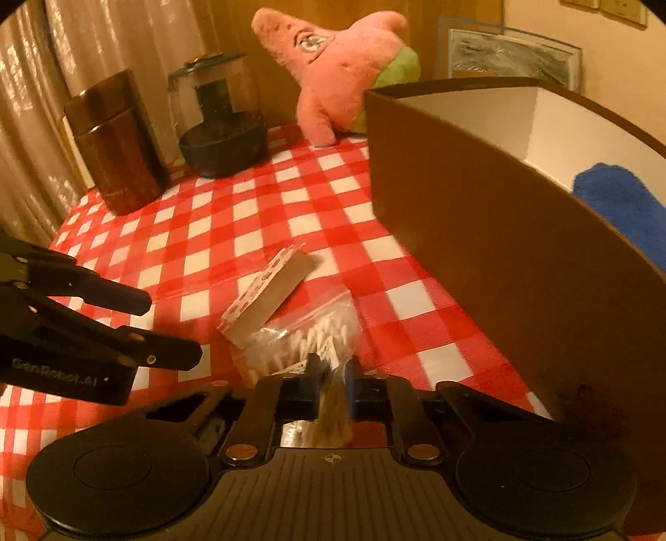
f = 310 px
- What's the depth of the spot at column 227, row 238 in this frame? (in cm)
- 28.6 centimeters
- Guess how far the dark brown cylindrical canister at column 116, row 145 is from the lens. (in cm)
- 29.3 centimeters
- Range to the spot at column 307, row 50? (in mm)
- 315 millimeters
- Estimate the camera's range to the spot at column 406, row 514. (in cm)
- 4.0 centimeters
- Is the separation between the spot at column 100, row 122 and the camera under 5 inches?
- no
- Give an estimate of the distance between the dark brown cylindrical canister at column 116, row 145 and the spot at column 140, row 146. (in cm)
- 3.4 centimeters
